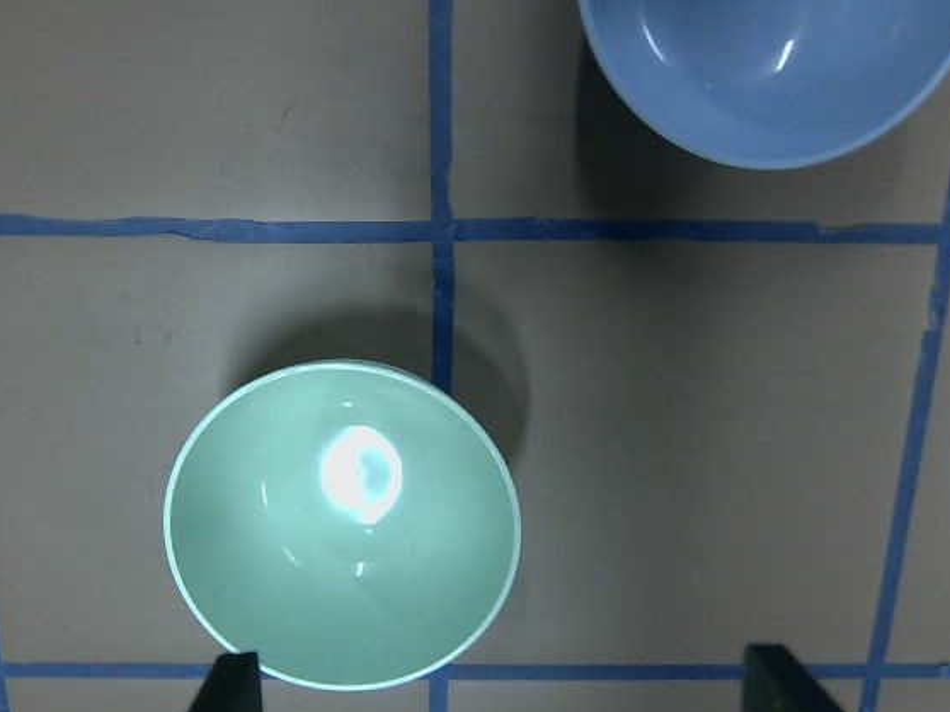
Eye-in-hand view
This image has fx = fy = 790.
[request] What horizontal direction, left or right, takes the green bowl at (346, 523) to the blue bowl at (758, 68) in this picture?
Options: left | right
[reply] right
[request] Answer down or up: on screen, which way is the green bowl at (346, 523) from the blue bowl at (758, 68)?
Options: up | down
[reply] down
[request] Is it true that advancing the gripper 86 mm would make its fingertips undershoot the blue bowl at (758, 68)?
Options: No | Yes
[reply] Yes
